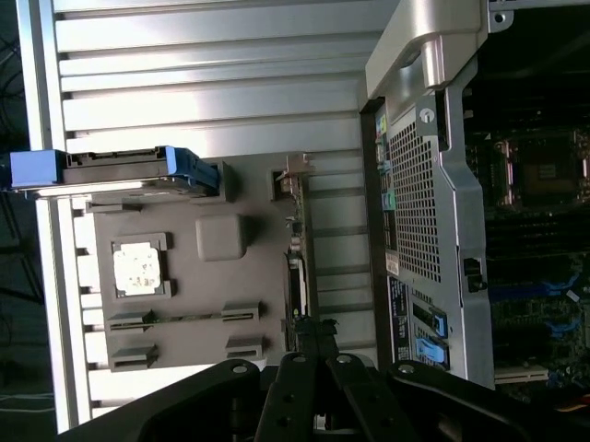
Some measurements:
<question>Guess how far the cpu @ (140, 269) is from the lens. In m, please.</question>
<answer>0.346</answer>
<question>Would the grey holder @ (241, 312) be more than 0.74 m from the camera in this shot?</question>
<answer>No.</answer>
<question>Can you tell how much farther the camera is from the slatted table @ (212, 83) than from the drive @ (121, 170)? In m, please.</question>
<answer>0.154</answer>
<question>the gpu @ (297, 266) further from lens than the RAM stick @ (185, 319)</question>
<answer>No.</answer>
<question>what is distance of the open case @ (423, 222) to the camera
In m, please.</question>
<answer>0.252</answer>
<question>Which sits further from the lens, the spot at (27, 358) or the spot at (140, 73)?</question>
<answer>spot at (27, 358)</answer>
<question>Could you estimate how far the spot at (60, 352) is from the camera? In m, please.</question>
<answer>0.371</answer>
<question>Tell me the distance from the viewpoint to the spot at (58, 200). In m, please.</question>
<answer>0.366</answer>
